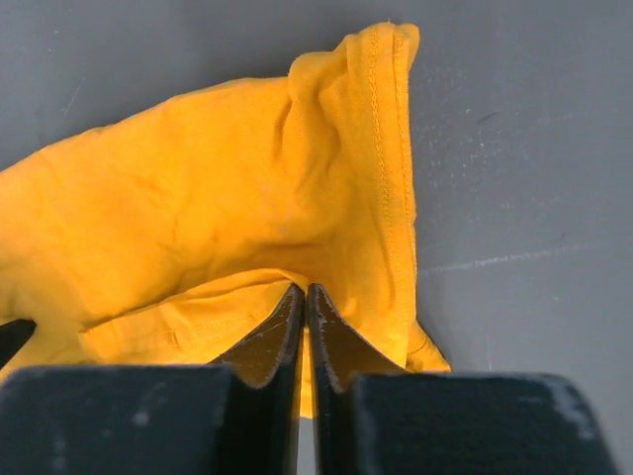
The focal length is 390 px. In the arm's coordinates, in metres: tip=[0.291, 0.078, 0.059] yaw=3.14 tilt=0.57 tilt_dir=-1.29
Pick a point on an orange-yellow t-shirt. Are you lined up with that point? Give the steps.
Orange-yellow t-shirt: pixel (199, 198)
Going straight down, the gripper lands at: (313, 277)
Gap right in the image ≈ -0.049 m
Gap up in the image ≈ 0.032 m
Image right, in the arm's axes = (cos(yaw), sin(yaw)) = (cos(3.14), sin(3.14)) = (-1.000, 0.002)
Image up, in the arm's axes = (-sin(yaw), cos(yaw)) = (-0.002, -1.000)
Move = gap right · image right + gap up · image up = -0.049 · (-1.000, 0.002) + 0.032 · (-0.002, -1.000) = (0.049, -0.032) m
Goal = tip + move = (0.291, 0.078) + (0.049, -0.032) = (0.340, 0.046) m
Distance to move = √(0.049² + (-0.032)²) = 0.059 m
Lined up (within 0.02 m)? 0.059 ≥ 0.02, so no
